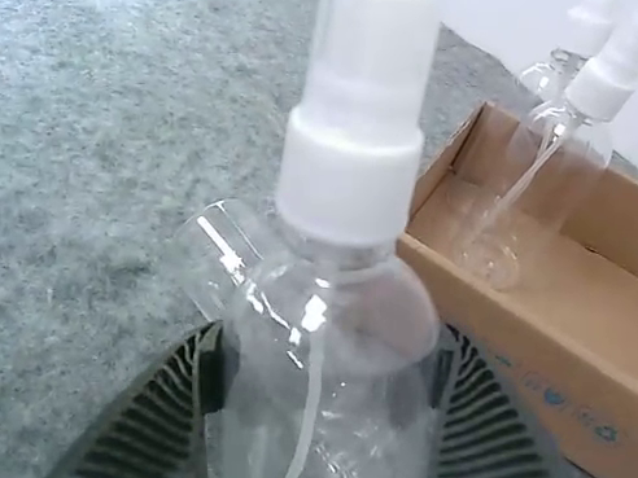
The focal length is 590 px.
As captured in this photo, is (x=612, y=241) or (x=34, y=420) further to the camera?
(x=612, y=241)

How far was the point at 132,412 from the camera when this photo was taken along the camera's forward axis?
0.09m

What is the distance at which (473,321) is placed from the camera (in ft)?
0.70

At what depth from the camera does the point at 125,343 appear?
22.0 cm

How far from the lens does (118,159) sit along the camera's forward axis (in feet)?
0.92

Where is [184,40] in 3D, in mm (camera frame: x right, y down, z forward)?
(-83, -123, 363)

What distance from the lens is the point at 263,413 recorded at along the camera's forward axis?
11.2 centimetres

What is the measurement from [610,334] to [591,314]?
13 mm

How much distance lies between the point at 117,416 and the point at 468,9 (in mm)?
510

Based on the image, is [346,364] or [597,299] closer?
[346,364]

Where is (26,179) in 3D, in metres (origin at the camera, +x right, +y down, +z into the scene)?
(-0.126, -0.026, 0.257)

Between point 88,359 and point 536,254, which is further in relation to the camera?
point 536,254

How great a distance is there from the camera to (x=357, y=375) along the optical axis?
105 mm

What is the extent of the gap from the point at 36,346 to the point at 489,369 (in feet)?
0.55

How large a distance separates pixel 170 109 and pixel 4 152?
0.09 metres

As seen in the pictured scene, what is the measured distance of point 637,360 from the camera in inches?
10.96

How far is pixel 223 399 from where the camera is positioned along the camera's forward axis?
0.12 metres

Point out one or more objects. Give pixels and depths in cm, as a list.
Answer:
- held bottle (332, 334): 10.1 cm
